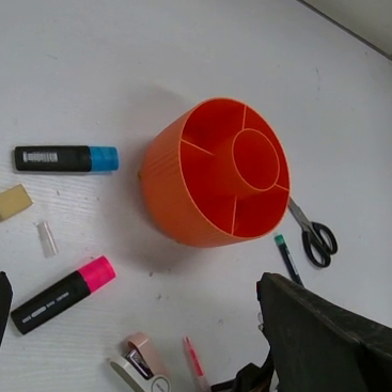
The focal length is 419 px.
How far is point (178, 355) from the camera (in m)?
0.453
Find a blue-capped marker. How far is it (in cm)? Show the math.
Position in the image: (64, 158)
Endpoints: (13, 159), (119, 159)
Apparent size = 119 - 13 = 106 px
Actual size: about 10.6 cm
Depth = focal length * actual size / apparent size = 419 * 10.6 / 106 = 41.9 cm
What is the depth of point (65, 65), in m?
0.443
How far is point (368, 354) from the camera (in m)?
0.078
